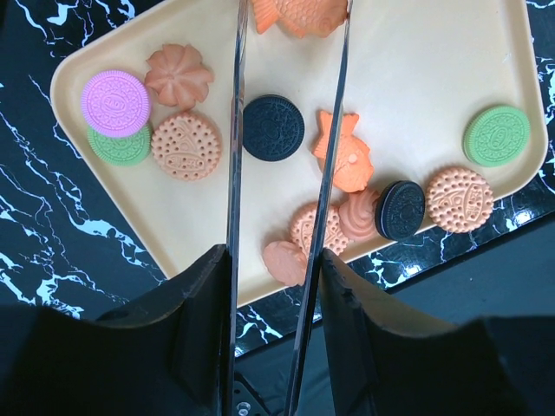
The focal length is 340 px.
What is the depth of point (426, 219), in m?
0.266
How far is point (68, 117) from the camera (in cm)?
23.3
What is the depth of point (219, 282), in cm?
12.0
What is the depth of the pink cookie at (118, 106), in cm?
22.2
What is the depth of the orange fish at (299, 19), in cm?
21.2
